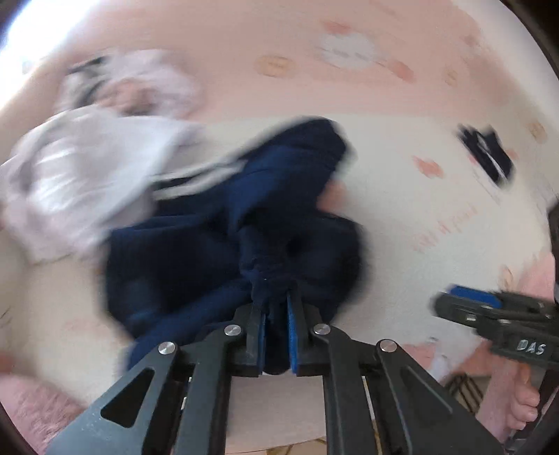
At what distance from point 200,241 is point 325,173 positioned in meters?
0.110

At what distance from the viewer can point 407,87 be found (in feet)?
1.220

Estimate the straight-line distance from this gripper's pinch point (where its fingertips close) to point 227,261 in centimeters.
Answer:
5.0

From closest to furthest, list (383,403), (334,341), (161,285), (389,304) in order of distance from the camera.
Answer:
(383,403) < (334,341) < (161,285) < (389,304)

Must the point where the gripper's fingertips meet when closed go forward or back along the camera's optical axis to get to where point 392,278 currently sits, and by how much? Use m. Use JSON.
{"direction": "forward", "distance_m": 0.074}

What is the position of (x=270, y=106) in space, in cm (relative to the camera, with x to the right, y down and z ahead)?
(-1.0, -22.0, 32.8)

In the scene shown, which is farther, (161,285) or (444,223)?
(444,223)

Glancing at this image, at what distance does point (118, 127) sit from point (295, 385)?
387 millimetres

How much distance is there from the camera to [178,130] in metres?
0.257

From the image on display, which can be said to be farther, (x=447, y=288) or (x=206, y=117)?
(x=206, y=117)

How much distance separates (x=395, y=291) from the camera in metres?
0.197

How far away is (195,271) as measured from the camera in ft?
0.504

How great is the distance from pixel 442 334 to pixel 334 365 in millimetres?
217

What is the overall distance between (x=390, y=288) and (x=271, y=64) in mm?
446

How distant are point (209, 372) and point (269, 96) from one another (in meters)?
0.407

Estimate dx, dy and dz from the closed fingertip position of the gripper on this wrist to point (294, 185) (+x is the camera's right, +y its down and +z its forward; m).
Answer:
(0.013, -0.068, 0.017)

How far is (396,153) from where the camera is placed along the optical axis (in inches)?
11.52

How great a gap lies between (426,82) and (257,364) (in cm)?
68.1

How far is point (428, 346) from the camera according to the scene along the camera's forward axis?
166 millimetres

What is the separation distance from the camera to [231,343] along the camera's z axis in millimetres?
70

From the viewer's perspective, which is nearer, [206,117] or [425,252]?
[425,252]

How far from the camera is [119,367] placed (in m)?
0.148

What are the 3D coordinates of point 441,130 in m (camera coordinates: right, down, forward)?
(0.384, -0.241, 0.347)

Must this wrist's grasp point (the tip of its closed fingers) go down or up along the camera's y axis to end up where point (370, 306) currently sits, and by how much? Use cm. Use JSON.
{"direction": "down", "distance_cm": 3.7}

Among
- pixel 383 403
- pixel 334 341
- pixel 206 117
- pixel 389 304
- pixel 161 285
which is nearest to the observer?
pixel 383 403

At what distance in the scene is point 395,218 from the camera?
9.37 inches

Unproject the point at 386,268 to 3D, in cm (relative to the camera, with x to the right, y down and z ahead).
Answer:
(11.9, 3.7, 20.9)
